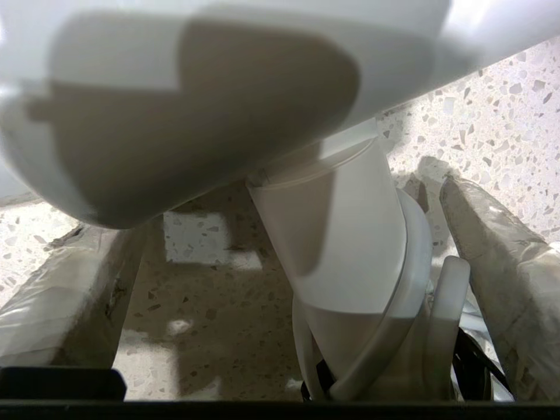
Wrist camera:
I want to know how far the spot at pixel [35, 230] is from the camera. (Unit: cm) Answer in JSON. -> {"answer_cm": 12.6}
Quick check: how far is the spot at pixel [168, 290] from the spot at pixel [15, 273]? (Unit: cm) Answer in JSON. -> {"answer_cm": 5.4}
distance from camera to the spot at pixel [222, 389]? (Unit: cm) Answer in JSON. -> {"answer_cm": 16.6}
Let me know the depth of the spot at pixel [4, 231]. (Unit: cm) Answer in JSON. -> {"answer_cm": 12.4}
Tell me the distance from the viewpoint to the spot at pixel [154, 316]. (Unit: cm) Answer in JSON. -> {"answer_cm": 14.6}
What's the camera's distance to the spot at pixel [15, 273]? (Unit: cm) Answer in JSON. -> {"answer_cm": 12.9}
